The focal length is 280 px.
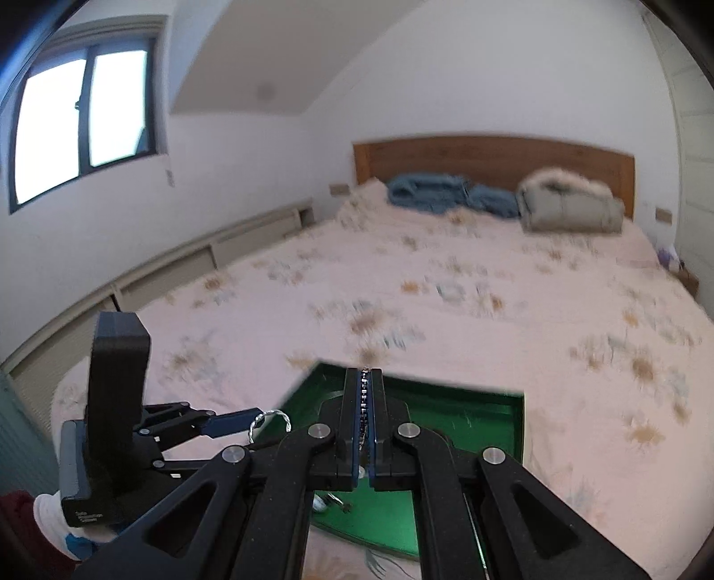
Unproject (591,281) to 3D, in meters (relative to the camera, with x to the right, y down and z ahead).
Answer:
(0.652, -0.066, 0.585)

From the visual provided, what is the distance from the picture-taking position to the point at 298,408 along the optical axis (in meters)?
0.362

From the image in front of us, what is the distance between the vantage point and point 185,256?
126.4 centimetres

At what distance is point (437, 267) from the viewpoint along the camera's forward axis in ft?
2.522

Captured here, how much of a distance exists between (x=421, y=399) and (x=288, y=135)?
200.5 cm

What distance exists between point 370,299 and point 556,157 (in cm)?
141.5

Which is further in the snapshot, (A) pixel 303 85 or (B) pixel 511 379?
(A) pixel 303 85

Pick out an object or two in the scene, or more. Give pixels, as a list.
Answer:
- window [85, 107]
- silver chain [364, 396]

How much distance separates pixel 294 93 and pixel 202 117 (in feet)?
2.308

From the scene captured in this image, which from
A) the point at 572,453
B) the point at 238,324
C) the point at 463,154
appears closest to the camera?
the point at 572,453

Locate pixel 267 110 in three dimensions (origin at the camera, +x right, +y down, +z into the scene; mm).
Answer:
(-654, -1323, 1460)

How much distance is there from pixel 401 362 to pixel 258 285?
54.1cm

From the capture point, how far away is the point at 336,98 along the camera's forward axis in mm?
1579

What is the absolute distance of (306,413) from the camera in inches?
14.00

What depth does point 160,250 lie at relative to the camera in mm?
1104

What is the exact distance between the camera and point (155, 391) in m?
0.406

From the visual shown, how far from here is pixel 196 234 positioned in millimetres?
1279
